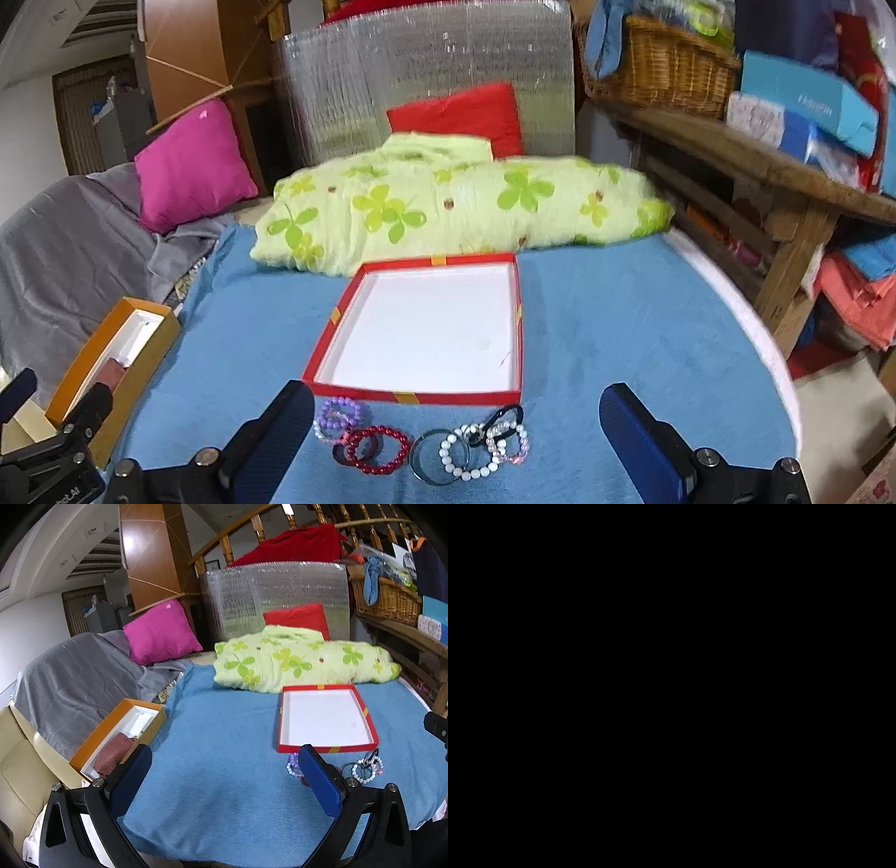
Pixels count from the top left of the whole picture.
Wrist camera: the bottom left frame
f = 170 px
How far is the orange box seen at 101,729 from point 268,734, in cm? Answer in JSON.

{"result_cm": 55.2}

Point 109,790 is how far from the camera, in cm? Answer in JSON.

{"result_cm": 5.8}

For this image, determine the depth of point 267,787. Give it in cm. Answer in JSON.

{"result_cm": 31.4}

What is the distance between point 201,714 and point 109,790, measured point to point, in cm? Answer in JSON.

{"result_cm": 52.2}

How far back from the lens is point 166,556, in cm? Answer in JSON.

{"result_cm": 75.6}

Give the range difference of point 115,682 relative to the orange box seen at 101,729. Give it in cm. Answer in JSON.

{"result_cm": 17.5}

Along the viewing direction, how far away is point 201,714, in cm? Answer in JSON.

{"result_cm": 58.0}

